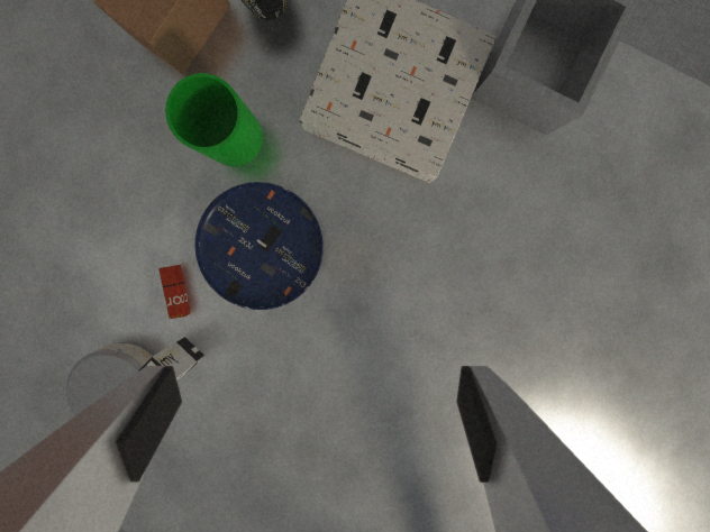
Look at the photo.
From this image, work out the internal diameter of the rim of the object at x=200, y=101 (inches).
2.2 inches
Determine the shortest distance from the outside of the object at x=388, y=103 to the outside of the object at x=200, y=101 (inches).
1.7 inches
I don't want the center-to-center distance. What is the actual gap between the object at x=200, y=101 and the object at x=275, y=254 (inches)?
0.8 inches
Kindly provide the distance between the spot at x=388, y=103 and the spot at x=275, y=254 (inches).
7.3 inches
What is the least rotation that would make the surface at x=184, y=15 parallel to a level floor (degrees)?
90°
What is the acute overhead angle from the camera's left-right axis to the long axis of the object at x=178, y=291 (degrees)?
80°
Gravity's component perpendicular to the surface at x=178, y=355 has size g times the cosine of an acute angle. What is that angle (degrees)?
90°
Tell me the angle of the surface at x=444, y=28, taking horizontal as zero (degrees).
0°
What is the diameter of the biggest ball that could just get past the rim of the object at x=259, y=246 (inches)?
5.0 inches
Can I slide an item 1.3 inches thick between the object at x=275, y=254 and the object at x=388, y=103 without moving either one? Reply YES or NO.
YES
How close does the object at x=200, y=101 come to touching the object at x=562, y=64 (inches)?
8.5 inches
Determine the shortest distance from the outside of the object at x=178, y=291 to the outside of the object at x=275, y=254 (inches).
0.9 inches
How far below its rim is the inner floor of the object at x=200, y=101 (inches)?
3.2 inches
